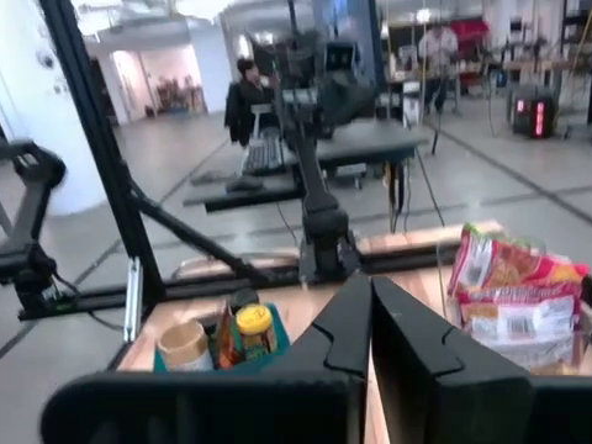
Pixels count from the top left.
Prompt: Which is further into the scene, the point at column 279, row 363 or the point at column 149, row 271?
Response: The point at column 149, row 271.

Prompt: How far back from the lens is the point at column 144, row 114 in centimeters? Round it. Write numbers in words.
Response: Five hundred twenty-five centimetres.

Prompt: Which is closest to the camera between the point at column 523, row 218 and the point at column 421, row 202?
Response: The point at column 523, row 218.

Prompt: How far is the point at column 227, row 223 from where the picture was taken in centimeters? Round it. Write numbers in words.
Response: Three hundred fifty-two centimetres.

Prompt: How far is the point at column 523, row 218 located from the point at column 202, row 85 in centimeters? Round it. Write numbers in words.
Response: Four hundred three centimetres.

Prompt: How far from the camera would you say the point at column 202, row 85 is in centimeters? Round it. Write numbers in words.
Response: Five hundred sixteen centimetres.

